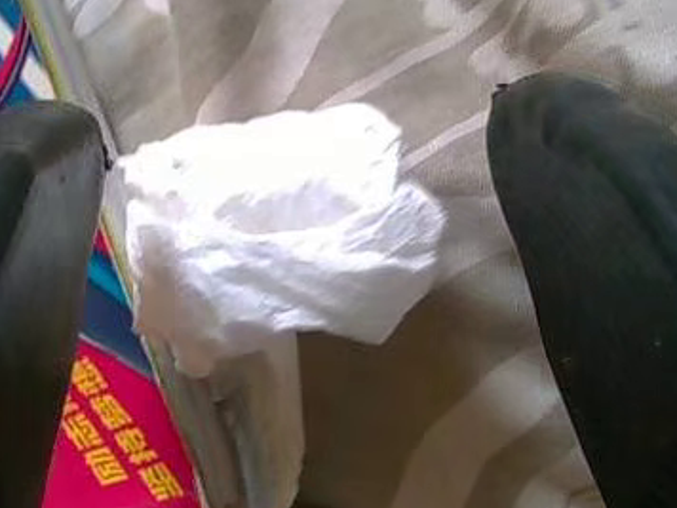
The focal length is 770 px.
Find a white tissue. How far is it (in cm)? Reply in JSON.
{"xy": [272, 225], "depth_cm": 9.9}
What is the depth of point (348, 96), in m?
0.13
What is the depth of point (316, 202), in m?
0.10
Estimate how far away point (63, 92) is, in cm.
13.7
